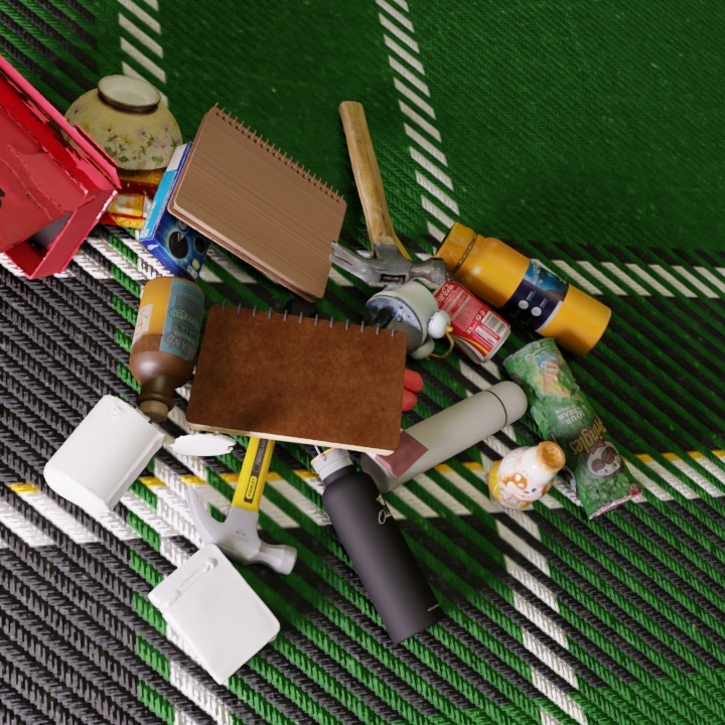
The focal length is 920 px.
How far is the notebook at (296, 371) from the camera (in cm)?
101.6
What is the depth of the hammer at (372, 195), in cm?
117.0
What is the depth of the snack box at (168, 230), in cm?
107.1
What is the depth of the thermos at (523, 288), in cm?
120.3
